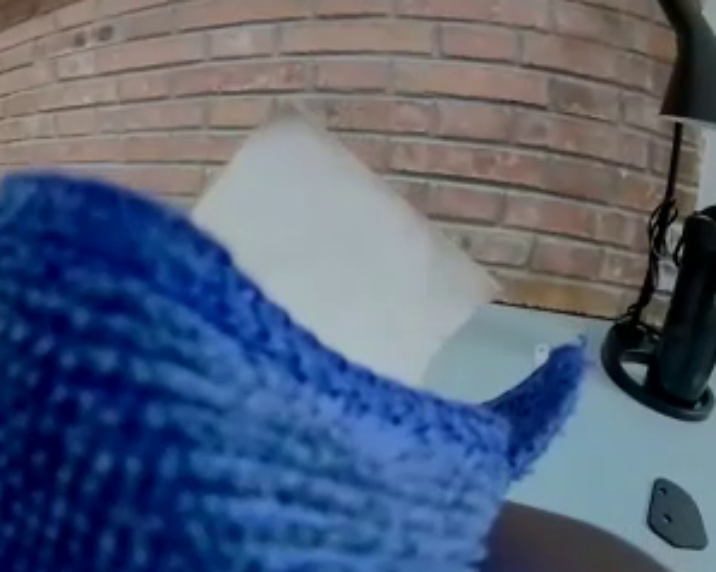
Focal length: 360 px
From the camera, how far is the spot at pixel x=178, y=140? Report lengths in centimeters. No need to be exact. 54 cm.
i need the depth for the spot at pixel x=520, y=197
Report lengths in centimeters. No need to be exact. 56 cm.
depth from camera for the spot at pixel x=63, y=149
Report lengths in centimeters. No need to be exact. 55 cm.
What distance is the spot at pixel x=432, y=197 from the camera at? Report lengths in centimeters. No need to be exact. 57 cm.
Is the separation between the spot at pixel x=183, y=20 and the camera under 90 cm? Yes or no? Yes.
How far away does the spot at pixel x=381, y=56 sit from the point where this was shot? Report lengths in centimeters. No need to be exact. 51 cm.
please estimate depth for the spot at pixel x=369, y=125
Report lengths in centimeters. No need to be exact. 54 cm.
